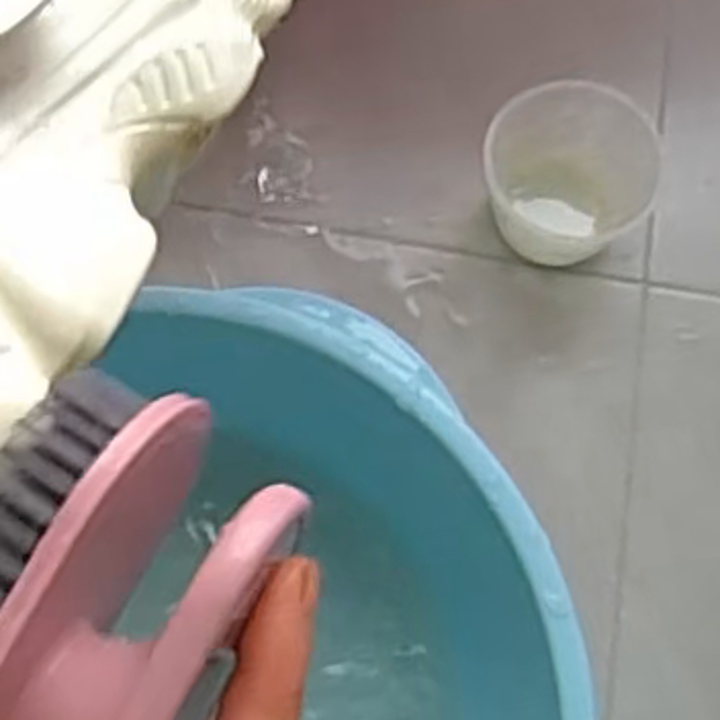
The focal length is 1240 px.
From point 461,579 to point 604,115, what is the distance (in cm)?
21.1

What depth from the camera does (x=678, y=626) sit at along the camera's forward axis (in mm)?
521

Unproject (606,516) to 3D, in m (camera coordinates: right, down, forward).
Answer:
(0.104, 0.065, 0.536)

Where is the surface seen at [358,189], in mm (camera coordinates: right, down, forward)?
(-1, -80, 574)

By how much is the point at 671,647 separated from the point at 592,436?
0.091 meters

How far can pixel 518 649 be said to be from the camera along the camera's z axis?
490 mm

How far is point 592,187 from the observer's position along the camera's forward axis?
0.568 metres

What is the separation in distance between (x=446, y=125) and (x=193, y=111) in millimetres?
309

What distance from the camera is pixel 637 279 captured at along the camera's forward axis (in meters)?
0.564

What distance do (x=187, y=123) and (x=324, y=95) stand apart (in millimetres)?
299

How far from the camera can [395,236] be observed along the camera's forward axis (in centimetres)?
57.2

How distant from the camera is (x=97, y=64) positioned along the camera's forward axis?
0.296 metres

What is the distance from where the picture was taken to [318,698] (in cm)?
48.9

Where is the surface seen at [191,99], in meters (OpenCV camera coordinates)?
(-0.042, -0.065, 0.301)

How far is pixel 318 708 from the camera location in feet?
1.601

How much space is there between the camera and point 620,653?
1.685 feet

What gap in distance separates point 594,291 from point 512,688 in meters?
0.180
